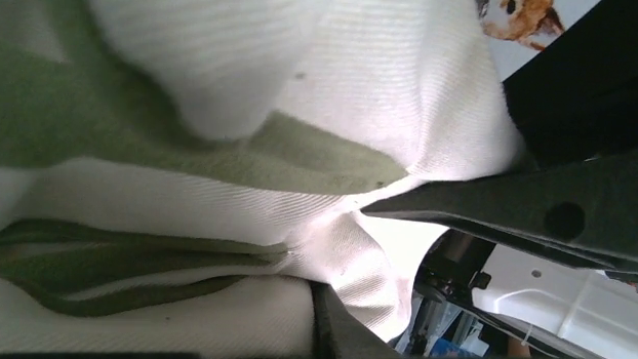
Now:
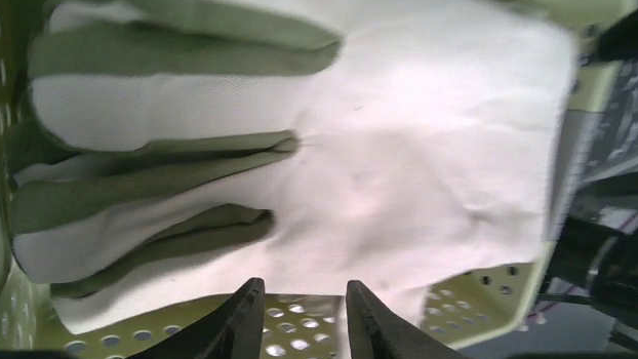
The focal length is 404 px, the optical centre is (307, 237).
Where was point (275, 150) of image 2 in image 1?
moved
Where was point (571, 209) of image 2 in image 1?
hidden
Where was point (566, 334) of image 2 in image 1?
hidden
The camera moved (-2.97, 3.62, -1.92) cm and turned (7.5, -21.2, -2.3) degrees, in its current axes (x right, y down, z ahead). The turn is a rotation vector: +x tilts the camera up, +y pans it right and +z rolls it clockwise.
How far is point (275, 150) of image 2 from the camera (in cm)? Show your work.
In image 1: it moved, so can't triangulate
Estimated depth ≈ 15.3 cm
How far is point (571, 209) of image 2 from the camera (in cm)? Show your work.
In image 1: hidden, so can't triangulate
Estimated depth ≈ 40.6 cm
